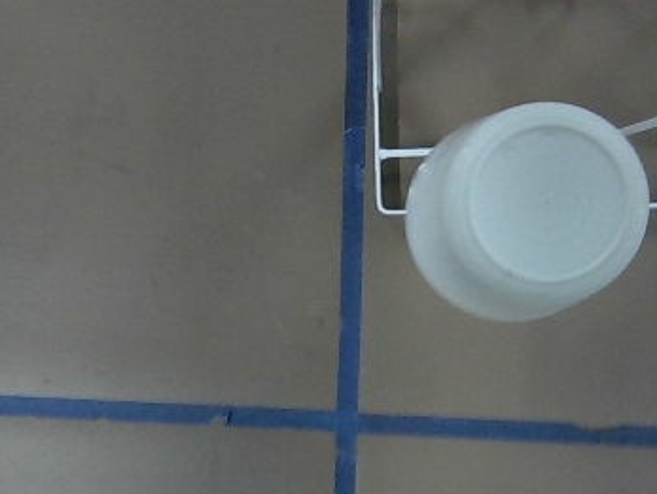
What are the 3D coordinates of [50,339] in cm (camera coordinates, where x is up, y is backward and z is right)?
(-4.4, -41.6, -13.2)

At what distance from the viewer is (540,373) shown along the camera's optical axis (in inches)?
15.71

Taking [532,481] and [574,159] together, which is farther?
[532,481]

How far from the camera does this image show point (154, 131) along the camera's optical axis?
0.413 metres

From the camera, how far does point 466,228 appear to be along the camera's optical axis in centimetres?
24.6

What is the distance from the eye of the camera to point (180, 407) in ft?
1.348

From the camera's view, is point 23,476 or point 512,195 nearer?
point 512,195

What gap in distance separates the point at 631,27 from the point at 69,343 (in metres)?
0.294

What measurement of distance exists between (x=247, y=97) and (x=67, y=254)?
0.112 m

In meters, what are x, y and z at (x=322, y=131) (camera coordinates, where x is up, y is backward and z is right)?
(0.052, -0.407, -0.003)

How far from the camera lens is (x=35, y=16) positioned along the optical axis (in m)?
0.418

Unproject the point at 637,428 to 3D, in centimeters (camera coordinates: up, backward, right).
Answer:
(-8.3, -39.6, 14.0)

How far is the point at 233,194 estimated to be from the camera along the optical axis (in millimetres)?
410

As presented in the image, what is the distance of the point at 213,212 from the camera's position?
0.411 meters

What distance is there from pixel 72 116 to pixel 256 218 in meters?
0.098

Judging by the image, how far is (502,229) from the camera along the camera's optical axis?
244 mm

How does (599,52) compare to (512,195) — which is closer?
(512,195)

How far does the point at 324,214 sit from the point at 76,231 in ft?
0.384

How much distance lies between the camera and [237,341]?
1.343 ft

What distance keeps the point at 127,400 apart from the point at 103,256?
6.9 centimetres

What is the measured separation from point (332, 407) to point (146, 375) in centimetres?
8.9
